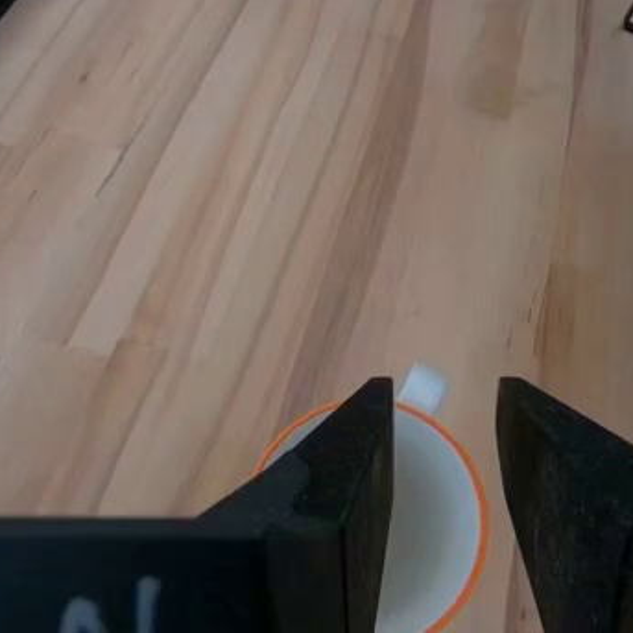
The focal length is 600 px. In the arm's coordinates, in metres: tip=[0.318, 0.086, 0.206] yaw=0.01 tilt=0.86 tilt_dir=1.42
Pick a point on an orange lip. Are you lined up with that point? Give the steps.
Orange lip: pixel (406, 410)
Spot straight below the gripper: (342, 552)
Offset right in the image: about 0.012 m
Offset up in the image: about 0.038 m
Image right, in the arm's axes = (cos(yaw), sin(yaw)) = (cos(0.01), sin(0.01)) = (1.000, 0.010)
Image up, in the arm's axes = (-sin(yaw), cos(yaw)) = (-0.010, 1.000)
Move = offset right * image right + offset up * image up = 0.012 * (1.000, 0.010) + 0.038 * (-0.010, 1.000) = (0.012, 0.038) m
Target = tip + move = (0.318, 0.086) + (0.012, 0.038) = (0.330, 0.124) m
Distance to move = sqrt(0.012^2 + 0.038^2) = 0.040 m
Lined up (within 0.02 m)? 0.040 >= 0.02, so no
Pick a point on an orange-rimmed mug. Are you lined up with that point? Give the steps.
Orange-rimmed mug: pixel (436, 550)
Spot straight below the gripper: (342, 552)
Offset right in the image: about 0.025 m
Offset up in the image: about -0.010 m
Image right, in the arm's axes = (cos(yaw), sin(yaw)) = (cos(0.01), sin(0.01)) = (1.000, 0.010)
Image up, in the arm's axes = (-sin(yaw), cos(yaw)) = (-0.010, 1.000)
Move = offset right * image right + offset up * image up = 0.025 * (1.000, 0.010) + (-0.010) * (-0.010, 1.000) = (0.025, -0.010) m
Target = tip + move = (0.318, 0.086) + (0.025, -0.010) = (0.343, 0.076) m
Distance to move = sqrt(0.025^2 + (-0.010)^2) = 0.027 m
Lined up (within 0.02 m)? 0.027 >= 0.02, so no
